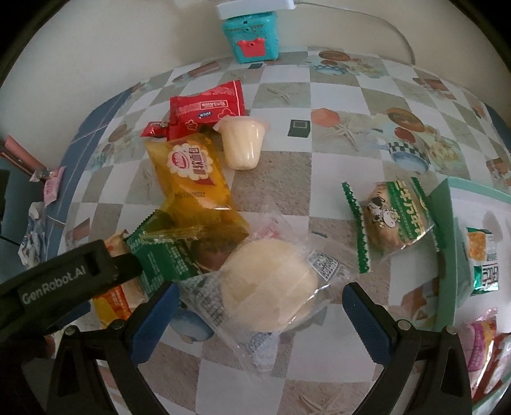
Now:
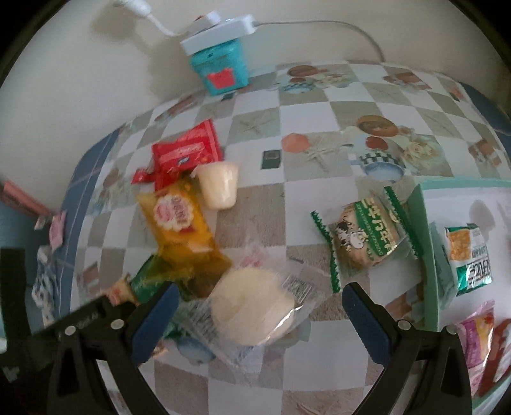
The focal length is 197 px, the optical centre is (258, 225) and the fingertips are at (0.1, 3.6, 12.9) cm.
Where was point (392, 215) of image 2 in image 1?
[422, 202]
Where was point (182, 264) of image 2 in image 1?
[190, 222]
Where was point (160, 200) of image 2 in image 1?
[176, 148]
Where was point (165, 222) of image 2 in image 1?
[181, 169]
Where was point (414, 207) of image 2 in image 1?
[437, 202]
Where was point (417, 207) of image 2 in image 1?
[441, 202]
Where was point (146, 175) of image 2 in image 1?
[159, 129]
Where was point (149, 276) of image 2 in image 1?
[150, 232]
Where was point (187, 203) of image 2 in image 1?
[206, 155]
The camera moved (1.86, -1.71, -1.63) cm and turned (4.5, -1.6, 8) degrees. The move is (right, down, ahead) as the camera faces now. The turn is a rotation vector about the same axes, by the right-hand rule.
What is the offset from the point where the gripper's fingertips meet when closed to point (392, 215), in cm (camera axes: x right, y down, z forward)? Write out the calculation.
Match in image 1: (422, 202)
Lens distortion: too large to triangulate
Depth ≈ 11.8 cm
Right of the camera ≈ 9.6 cm
Down from the camera ≈ -0.7 cm
Offset = (right, down, depth) - fingertips = (9.6, -0.7, 11.8) - (0.1, 3.6, 12.9) = (9.5, -4.3, -1.1) cm
Would closing now pinch that exact spot? no
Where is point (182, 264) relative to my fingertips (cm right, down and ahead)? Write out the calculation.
Match in image 1: (190, 222)
Lens distortion: too large to triangulate
Depth ≈ 14.6 cm
Right of the camera ≈ -6.1 cm
Down from the camera ≈ 3.2 cm
Offset = (right, down, depth) - fingertips = (-6.1, 3.2, 14.6) - (0.1, 3.6, 12.9) = (-6.2, -0.4, 1.7) cm
Would closing now pinch that exact spot? no
